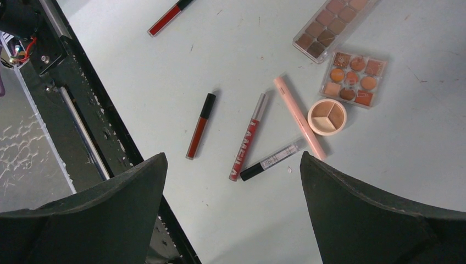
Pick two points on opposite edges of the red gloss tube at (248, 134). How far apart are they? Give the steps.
True size ≈ 13.2 cm
Opposite edges: (231, 180), (265, 94)
Size in pixels = √((265 − 231)² + (180 − 94)²) = 92 px
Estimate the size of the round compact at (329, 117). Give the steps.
True size ≈ 4.9 cm
Opposite edges: (308, 117), (347, 117)
Size in pixels = 347 − 308 = 39 px
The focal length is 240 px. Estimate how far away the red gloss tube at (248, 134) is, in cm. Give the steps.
Distance = focal length × true size ÷ size in pixels = 240 × 13.2 ÷ 92 = 34.4 cm
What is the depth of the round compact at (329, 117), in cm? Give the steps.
Distance = focal length × true size ÷ size in pixels = 240 × 4.9 ÷ 39 = 30.2 cm
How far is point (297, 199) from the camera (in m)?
0.330
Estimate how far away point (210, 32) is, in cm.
37.5
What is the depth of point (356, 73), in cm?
31.7
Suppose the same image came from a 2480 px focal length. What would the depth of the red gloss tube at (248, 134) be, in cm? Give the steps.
Distance = focal length × true size ÷ size in pixels = 2480 × 13.2 ÷ 92 = 355.8 cm
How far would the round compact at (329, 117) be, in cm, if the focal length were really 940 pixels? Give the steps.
Distance = focal length × true size ÷ size in pixels = 940 × 4.9 ÷ 39 = 118.1 cm
